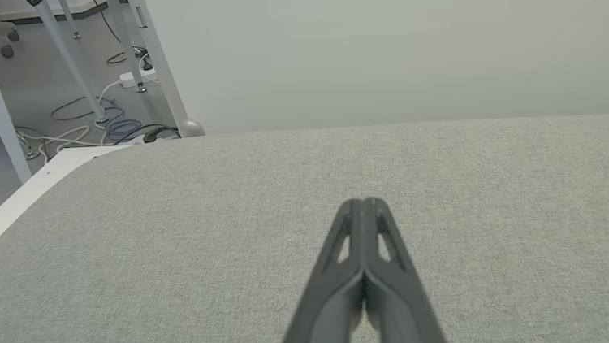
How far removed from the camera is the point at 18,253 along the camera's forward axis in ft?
1.24

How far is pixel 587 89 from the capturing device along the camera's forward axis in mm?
599

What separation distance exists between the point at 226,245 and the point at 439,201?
178 mm

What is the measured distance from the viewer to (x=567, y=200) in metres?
0.30

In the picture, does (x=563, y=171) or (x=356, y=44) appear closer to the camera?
(x=563, y=171)

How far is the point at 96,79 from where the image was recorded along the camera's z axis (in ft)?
6.18

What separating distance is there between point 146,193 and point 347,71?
0.40 metres

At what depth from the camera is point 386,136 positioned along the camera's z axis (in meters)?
0.43

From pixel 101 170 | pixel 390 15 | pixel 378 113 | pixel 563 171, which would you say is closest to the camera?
pixel 563 171

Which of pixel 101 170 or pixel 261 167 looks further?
pixel 101 170

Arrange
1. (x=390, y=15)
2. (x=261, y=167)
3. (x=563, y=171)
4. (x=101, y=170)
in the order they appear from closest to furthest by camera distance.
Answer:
1. (x=563, y=171)
2. (x=261, y=167)
3. (x=101, y=170)
4. (x=390, y=15)

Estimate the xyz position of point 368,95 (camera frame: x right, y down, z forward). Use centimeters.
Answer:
(11.3, -13.4, 69.3)

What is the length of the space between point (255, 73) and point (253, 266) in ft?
1.58

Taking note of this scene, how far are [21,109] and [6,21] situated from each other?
1573 mm

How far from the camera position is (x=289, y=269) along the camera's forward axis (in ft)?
0.96

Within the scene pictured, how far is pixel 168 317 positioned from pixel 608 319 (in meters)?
0.28

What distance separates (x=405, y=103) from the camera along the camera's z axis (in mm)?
688

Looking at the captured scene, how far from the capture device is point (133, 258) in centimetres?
33.5

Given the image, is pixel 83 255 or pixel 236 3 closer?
pixel 83 255

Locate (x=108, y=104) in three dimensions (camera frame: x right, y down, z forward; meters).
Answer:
(-0.754, -0.259, 1.625)

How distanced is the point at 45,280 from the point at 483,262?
1.122 ft

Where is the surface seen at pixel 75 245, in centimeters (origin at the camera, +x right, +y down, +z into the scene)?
(-20.1, 6.5, 36.7)

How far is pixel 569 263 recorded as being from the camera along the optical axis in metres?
0.25
